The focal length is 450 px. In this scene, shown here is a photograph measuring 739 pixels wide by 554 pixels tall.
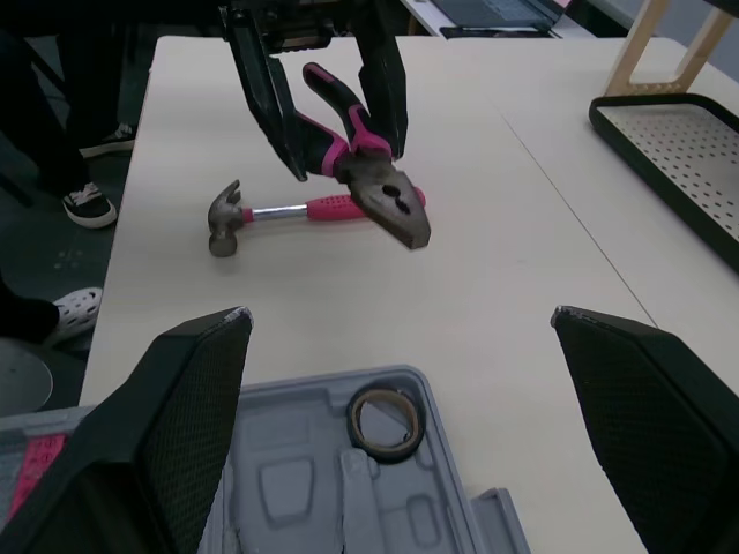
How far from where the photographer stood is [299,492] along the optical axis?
0.766 ft

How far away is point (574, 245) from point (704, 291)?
111 millimetres

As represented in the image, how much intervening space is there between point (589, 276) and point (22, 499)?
0.400 meters

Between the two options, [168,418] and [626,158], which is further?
[626,158]

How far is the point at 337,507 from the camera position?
0.230 m

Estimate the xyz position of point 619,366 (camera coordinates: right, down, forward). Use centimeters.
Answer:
(4.3, 1.5, 7.7)

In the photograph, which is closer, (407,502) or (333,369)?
(407,502)

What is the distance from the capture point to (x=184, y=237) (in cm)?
36.8

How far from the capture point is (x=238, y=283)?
33.8cm

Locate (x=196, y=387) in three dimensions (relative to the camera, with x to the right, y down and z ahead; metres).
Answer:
(-0.028, 0.017, 0.072)

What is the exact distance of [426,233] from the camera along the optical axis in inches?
7.37

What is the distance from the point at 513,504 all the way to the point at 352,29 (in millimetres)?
254

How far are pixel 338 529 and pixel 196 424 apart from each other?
0.602 ft

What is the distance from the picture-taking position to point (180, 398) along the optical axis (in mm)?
66

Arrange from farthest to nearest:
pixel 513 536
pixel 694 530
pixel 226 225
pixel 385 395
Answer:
pixel 226 225, pixel 385 395, pixel 513 536, pixel 694 530

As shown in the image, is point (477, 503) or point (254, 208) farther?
point (254, 208)

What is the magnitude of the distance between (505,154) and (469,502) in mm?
371

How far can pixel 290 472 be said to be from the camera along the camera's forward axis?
9.46 inches

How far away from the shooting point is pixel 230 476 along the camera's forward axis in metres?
0.235

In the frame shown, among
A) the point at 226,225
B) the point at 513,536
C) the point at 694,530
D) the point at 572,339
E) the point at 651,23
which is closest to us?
the point at 694,530

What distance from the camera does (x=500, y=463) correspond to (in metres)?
0.263

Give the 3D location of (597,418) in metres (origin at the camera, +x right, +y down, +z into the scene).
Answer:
(0.044, 0.027, 0.087)

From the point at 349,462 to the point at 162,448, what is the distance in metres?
0.200
